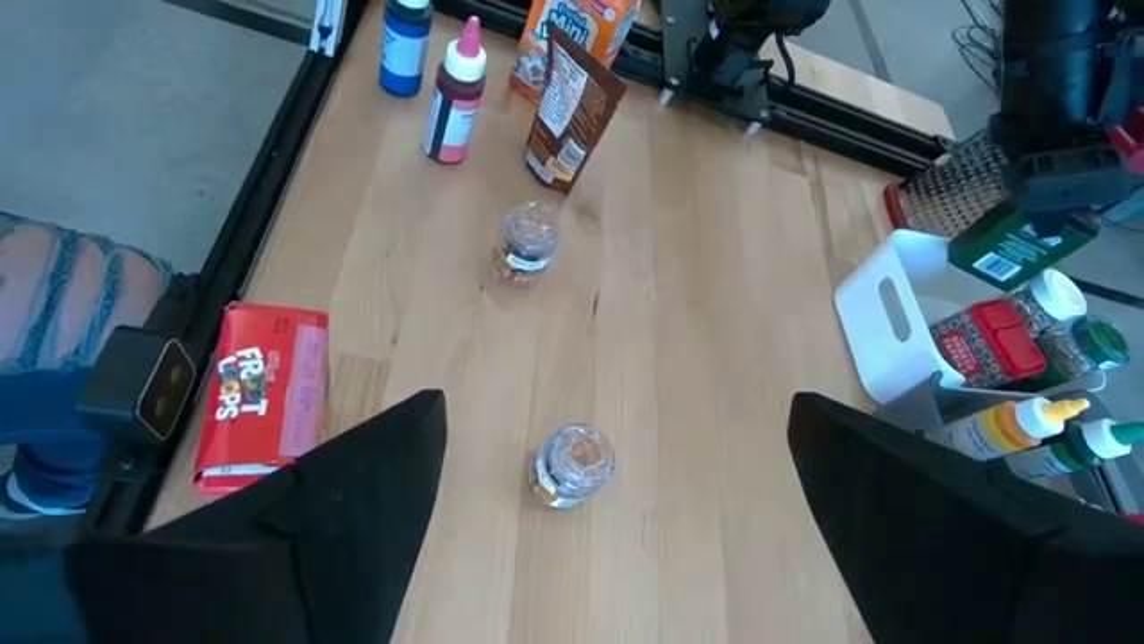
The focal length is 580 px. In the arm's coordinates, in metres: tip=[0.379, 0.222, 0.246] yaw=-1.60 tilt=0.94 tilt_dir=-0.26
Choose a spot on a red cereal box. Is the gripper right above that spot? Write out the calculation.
Red cereal box: pixel (269, 376)
Spot straight below the gripper: (447, 586)
Error right in the image ≈ -0.091 m
Error up in the image ≈ 0.055 m
Image right, in the arm's axes = (cos(yaw), sin(yaw)) = (cos(-1.60), sin(-1.60)) = (-0.029, -1.000)
Image up, in the arm's axes = (-sin(yaw), cos(yaw)) = (1.000, -0.029)
Move = error right · image right + error up · image up = -0.091 · (-0.029, -1.000) + 0.055 · (1.000, -0.029) = (0.058, 0.089) m
New position = tip + move = (0.379, 0.222) + (0.058, 0.089) = (0.437, 0.311) m
Distance to move = √(0.058² + 0.089²) = 0.106 m
Lined up (within 0.02 m)? 0.106 ≥ 0.02, so no
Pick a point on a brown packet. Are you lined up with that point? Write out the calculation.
Brown packet: pixel (585, 90)
Spot straight below the gripper: (447, 586)
Error right in the image ≈ 0.051 m
Error up in the image ≈ 0.320 m
Image right, in the arm's axes = (cos(yaw), sin(yaw)) = (cos(-1.60), sin(-1.60)) = (-0.029, -1.000)
Image up, in the arm's axes = (-sin(yaw), cos(yaw)) = (1.000, -0.029)
Move = error right · image right + error up · image up = 0.051 · (-0.029, -1.000) + 0.320 · (1.000, -0.029) = (0.319, -0.060) m
New position = tip + move = (0.379, 0.222) + (0.319, -0.060) = (0.698, 0.162) m
Distance to move = √(0.319² + (-0.060)²) = 0.325 m
Lined up (within 0.02 m)? 0.325 ≥ 0.02, so no
